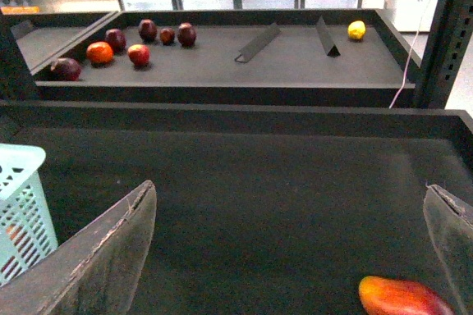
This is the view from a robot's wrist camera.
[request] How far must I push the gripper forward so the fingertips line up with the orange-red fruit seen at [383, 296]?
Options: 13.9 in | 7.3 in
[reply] 7.3 in
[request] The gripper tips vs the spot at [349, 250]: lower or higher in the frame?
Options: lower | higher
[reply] higher
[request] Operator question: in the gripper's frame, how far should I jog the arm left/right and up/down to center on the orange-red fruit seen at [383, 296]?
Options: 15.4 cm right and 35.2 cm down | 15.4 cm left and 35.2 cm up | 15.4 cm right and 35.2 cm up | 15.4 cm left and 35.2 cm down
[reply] 15.4 cm right and 35.2 cm down
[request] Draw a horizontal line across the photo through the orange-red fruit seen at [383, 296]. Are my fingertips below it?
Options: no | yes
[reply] no
